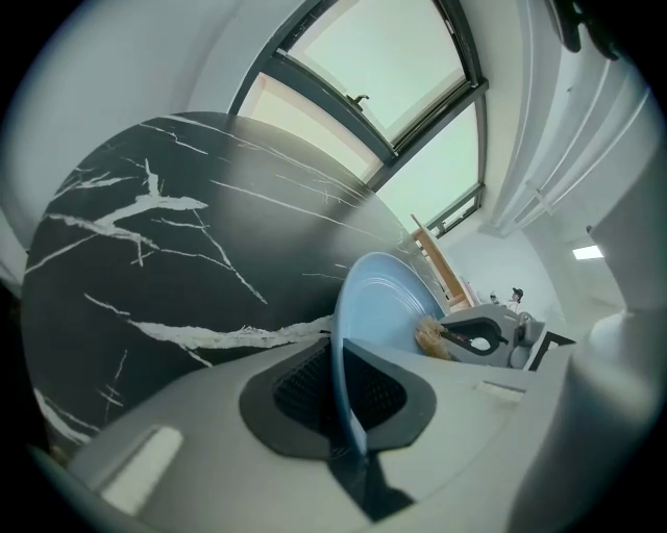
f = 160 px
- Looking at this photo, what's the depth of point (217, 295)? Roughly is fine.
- About 8 cm from the camera.
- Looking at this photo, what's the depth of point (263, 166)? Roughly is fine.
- About 20 cm from the camera.
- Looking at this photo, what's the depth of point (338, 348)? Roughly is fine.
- About 10 cm from the camera.
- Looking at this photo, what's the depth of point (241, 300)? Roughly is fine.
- About 9 cm from the camera.
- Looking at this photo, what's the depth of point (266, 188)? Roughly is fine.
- About 17 cm from the camera.
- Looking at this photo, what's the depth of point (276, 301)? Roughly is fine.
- About 11 cm from the camera.
